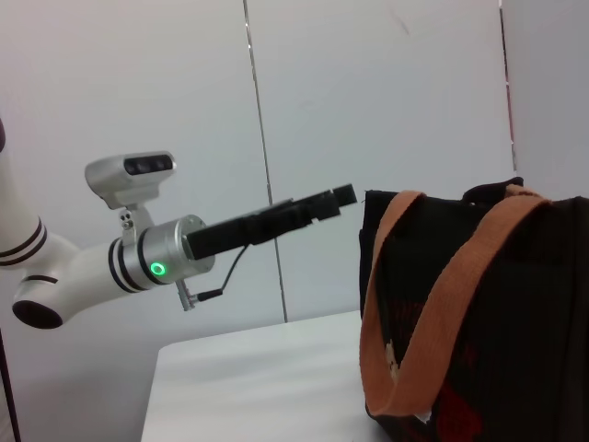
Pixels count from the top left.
the surface at (x=485, y=51) observed depth = 842 mm
camera range to the surface at (x=332, y=106) = 806 mm
depth reading for the surface at (x=244, y=404) = 621 mm
Distance (the surface at (x=447, y=158), the surface at (x=178, y=240)) = 493 mm
depth reading for the surface at (x=153, y=98) = 755 mm
true distance the surface at (x=332, y=106) to the surface at (x=485, y=51) = 249 mm
closest to lens, the surface at (x=178, y=240) or the surface at (x=447, y=158) = The surface at (x=178, y=240)
measured depth of the surface at (x=102, y=267) = 537 mm
